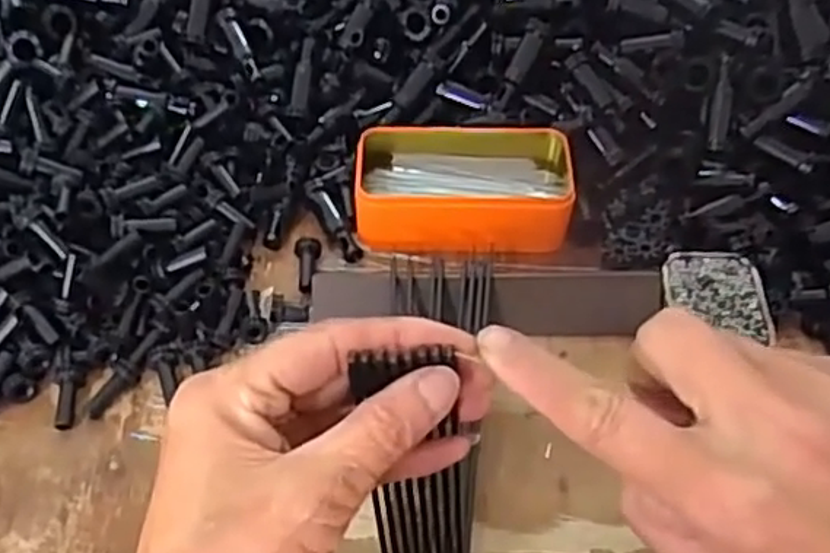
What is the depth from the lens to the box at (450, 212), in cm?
60.3
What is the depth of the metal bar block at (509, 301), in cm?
54.8
